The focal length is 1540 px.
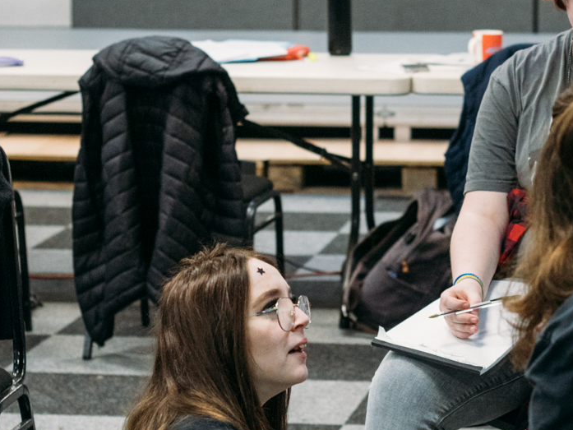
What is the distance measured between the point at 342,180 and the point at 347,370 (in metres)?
2.89

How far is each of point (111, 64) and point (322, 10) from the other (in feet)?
14.7

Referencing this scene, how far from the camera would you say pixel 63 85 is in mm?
4389

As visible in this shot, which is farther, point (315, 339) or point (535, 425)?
point (315, 339)

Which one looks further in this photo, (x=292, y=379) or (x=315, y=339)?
(x=315, y=339)

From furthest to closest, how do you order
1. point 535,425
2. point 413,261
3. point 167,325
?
point 413,261 → point 167,325 → point 535,425

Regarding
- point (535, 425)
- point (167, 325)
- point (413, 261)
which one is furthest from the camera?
point (413, 261)

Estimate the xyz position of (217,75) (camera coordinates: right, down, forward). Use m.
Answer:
(-0.16, -0.33, 3.74)

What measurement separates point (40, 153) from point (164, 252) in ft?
9.16

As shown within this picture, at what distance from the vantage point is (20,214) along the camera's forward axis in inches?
129

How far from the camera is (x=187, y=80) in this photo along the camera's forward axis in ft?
12.2

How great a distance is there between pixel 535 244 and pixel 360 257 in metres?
2.62

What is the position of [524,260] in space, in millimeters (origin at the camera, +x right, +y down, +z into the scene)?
(213, 40, 1373)

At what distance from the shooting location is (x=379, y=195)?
6.45 metres

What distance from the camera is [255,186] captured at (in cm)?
408

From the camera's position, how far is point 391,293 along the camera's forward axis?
3714mm

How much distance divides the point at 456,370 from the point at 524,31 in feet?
19.5

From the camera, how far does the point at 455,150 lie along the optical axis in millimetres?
3398

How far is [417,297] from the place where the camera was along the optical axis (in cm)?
369

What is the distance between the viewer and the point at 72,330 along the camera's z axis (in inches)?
172

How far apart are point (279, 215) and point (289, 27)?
12.1 feet

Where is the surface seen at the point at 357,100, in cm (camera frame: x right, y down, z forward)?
(21, -33, 455)
